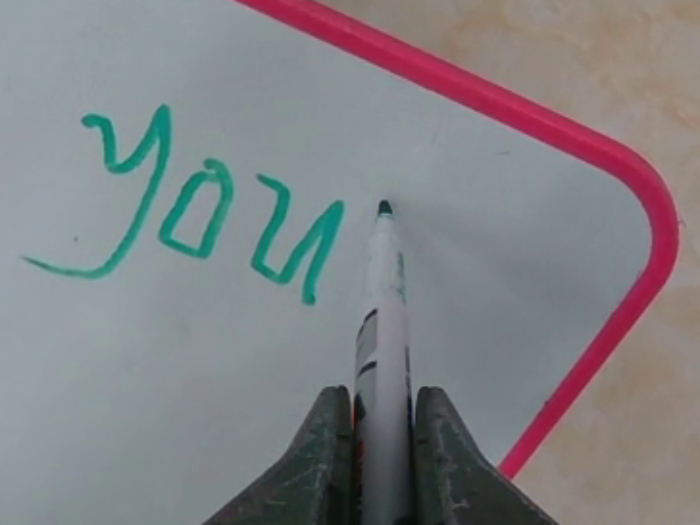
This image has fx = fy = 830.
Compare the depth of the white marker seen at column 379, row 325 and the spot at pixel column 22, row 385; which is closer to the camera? The white marker seen at column 379, row 325.
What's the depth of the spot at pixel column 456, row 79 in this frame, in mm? Approximately 169 mm.
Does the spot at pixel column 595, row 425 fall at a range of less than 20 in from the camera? Yep.
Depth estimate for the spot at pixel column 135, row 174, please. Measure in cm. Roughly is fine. Approximately 20 cm.
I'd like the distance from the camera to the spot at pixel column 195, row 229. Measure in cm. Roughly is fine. Approximately 21 cm.
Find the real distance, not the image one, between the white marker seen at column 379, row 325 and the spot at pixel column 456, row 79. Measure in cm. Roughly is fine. Approximately 5 cm.
